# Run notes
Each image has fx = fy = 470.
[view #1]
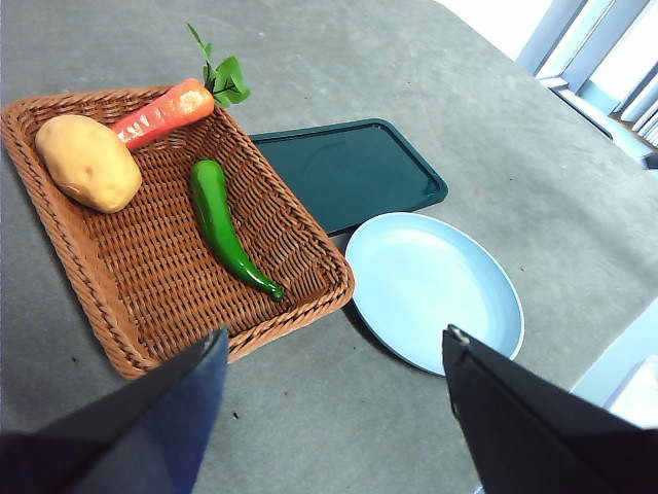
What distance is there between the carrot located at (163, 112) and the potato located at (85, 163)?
9.5 cm
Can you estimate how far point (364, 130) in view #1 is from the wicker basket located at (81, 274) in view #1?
43.1 cm
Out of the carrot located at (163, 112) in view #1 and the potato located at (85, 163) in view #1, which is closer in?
The potato
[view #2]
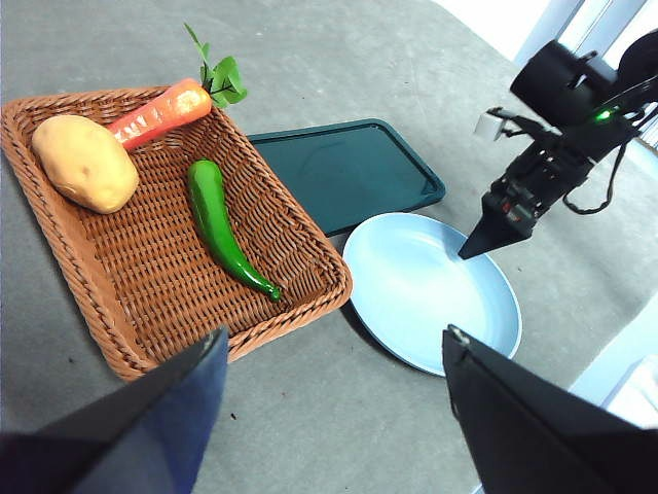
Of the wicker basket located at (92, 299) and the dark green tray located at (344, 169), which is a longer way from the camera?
The dark green tray
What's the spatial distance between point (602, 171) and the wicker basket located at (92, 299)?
82.3 cm
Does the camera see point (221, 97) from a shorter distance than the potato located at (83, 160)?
No
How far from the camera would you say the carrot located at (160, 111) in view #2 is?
43.4 cm
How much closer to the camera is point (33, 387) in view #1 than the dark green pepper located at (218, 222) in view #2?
9.7 cm
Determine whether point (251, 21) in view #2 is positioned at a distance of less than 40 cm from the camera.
No
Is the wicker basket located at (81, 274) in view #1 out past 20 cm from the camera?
Yes
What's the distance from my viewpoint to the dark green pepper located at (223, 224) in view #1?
41.3 cm
